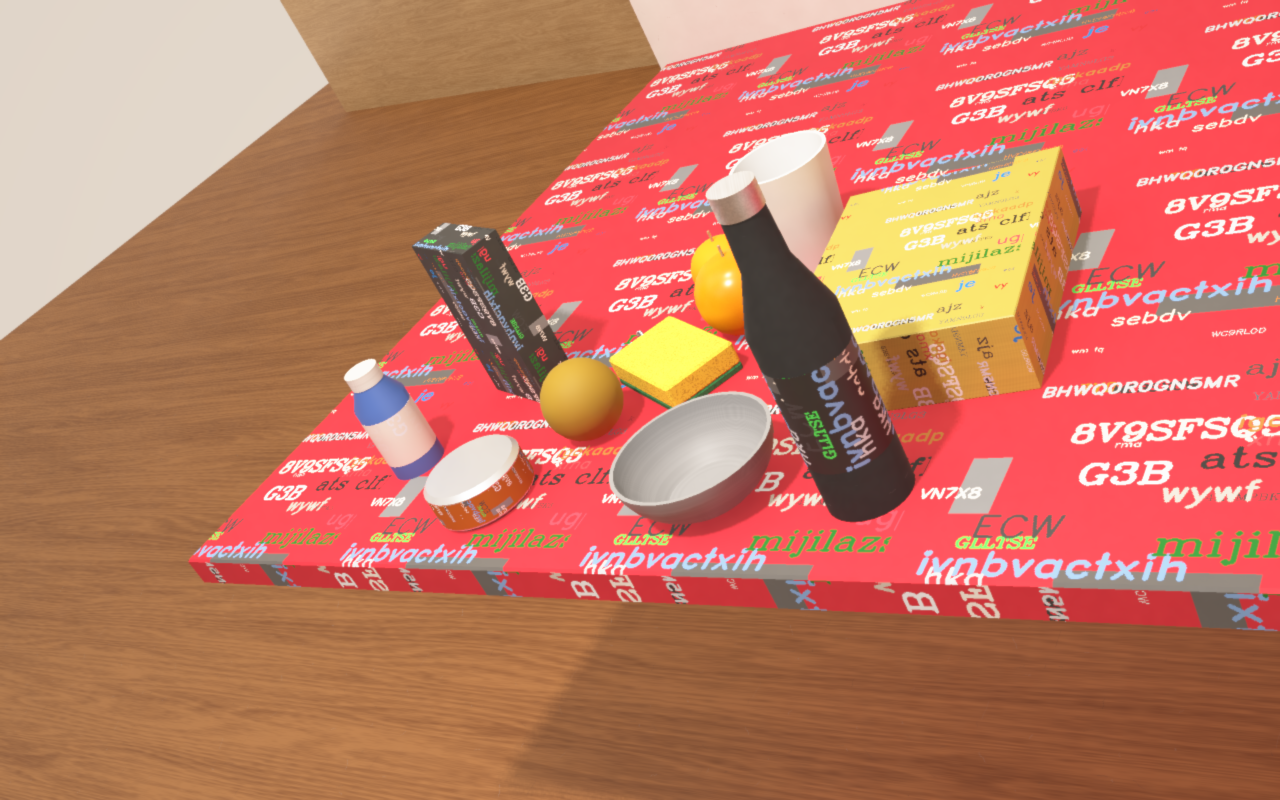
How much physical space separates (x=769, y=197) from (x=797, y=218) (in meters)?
0.031

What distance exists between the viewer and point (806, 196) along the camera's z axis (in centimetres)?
112.5

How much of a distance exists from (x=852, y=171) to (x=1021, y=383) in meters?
0.463

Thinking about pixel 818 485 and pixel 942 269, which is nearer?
pixel 818 485

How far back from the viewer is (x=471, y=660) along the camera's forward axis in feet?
7.032

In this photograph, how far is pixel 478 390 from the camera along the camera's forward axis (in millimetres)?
1277

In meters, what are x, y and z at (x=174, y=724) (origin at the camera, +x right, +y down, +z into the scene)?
(-0.807, 0.563, 2.380)

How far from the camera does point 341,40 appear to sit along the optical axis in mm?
5503

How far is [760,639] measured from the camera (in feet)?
6.174

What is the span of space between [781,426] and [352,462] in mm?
461

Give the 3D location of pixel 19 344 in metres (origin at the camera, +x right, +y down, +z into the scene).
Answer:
(-2.287, -0.205, 5.057)

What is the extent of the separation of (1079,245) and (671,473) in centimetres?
34.8

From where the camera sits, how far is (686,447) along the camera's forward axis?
0.996 m

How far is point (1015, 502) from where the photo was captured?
0.813 m

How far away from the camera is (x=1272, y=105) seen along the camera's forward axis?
3.478 feet

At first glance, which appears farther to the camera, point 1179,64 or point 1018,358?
point 1179,64

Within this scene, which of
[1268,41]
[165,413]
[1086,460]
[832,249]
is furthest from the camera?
[165,413]
